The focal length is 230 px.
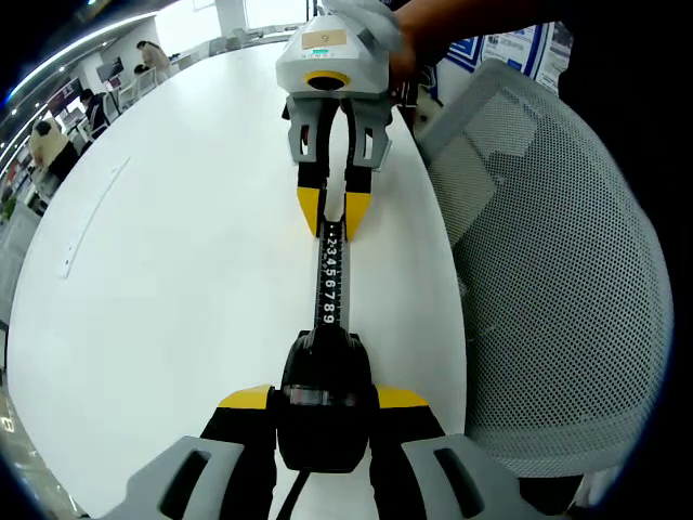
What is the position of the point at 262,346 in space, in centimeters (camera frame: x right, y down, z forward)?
(-6.0, 5.9, 17.8)

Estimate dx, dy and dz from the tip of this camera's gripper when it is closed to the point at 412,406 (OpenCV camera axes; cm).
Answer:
(2.9, -0.3, -3.4)

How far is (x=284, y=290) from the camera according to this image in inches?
7.79

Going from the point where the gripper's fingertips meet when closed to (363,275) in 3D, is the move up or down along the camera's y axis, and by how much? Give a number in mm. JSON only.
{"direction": "up", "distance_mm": 58}

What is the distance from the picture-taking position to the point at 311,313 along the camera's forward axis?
0.621 feet

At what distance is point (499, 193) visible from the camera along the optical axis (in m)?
0.20

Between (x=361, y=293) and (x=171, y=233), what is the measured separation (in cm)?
23.6

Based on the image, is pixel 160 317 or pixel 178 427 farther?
pixel 160 317

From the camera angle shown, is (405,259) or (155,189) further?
(155,189)

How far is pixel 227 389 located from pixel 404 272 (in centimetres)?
18.8

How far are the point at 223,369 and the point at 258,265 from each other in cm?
10.1

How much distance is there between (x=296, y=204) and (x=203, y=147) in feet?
0.79

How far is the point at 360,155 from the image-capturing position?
17.0 cm

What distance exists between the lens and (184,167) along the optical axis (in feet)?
0.93

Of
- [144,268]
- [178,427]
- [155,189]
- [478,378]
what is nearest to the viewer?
[178,427]

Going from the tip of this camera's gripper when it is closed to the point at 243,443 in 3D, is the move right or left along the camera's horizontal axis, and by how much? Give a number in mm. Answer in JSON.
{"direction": "left", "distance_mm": 34}

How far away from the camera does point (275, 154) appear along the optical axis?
0.28 m

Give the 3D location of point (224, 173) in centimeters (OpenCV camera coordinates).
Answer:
(-15.0, -13.7, 26.6)

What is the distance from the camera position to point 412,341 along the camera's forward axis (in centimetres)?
17.9

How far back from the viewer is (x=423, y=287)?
0.648 ft

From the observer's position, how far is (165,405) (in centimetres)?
15.1

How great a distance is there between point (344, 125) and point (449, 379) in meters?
0.36

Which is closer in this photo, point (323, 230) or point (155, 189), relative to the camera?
point (323, 230)

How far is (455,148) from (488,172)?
7.5cm

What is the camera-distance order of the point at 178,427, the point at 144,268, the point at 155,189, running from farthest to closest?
the point at 155,189
the point at 144,268
the point at 178,427

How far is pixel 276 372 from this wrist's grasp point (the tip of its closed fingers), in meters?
0.08

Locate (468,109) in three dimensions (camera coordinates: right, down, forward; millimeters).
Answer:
(184, -227, 215)
